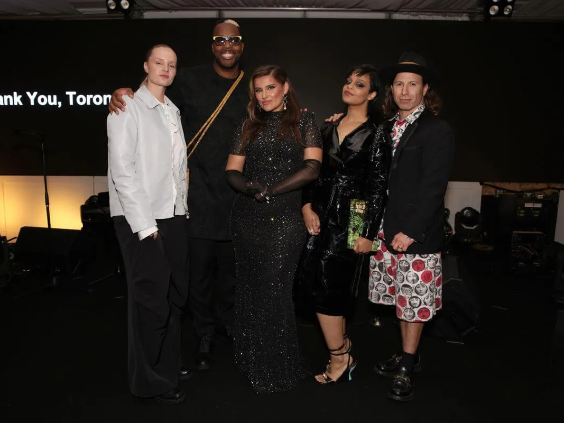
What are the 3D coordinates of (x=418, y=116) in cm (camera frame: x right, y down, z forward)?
(72, -50, 244)

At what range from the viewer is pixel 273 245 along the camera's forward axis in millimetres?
2431

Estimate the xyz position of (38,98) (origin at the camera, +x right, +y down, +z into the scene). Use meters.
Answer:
(-3.17, -1.47, 5.92)

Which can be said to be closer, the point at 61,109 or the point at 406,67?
the point at 406,67

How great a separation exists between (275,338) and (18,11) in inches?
219

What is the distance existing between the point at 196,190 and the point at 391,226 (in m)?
1.20

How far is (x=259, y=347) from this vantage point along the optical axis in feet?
8.30

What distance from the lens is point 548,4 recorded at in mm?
5497

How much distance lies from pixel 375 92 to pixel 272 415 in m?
1.76

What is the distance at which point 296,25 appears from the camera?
5.80m

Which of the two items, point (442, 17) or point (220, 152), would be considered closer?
point (220, 152)

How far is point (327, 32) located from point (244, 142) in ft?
13.1

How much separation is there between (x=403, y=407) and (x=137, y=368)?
1422 mm

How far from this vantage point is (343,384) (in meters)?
2.69

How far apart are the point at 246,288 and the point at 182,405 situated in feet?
2.30

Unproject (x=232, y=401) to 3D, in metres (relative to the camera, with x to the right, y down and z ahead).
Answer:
(-0.27, 1.03, 2.49)

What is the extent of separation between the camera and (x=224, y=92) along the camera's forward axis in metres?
2.81

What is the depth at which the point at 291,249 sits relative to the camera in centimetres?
246

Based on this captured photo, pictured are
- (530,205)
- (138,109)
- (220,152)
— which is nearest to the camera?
(138,109)

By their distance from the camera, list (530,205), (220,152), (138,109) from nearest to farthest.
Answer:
(138,109) → (220,152) → (530,205)

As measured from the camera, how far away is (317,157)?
92.7 inches

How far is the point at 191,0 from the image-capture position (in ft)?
18.0

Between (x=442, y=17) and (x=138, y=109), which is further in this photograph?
(x=442, y=17)
